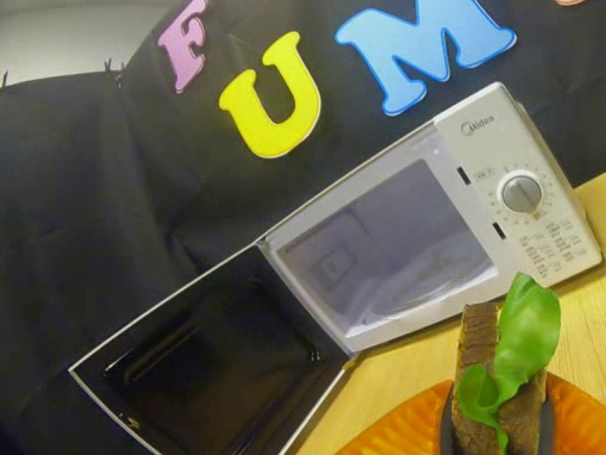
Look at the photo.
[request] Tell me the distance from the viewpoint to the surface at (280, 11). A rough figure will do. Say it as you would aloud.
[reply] ninety-six centimetres
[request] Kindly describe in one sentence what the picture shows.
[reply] A white microwave with its door open stands on a light wooden surface before a black backdrop with colourful letters, while a brown item with a green leaf appears above an orange dish in the foreground.
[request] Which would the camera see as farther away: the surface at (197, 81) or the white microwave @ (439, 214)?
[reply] the surface at (197, 81)
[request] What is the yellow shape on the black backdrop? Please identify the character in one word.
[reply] U
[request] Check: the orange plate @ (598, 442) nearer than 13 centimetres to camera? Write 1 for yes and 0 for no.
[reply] 1
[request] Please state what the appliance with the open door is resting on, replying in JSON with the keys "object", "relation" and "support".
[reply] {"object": "microwave", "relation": "on", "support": "wooden surface"}
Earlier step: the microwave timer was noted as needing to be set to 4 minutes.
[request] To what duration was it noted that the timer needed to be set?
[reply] 4 minutes
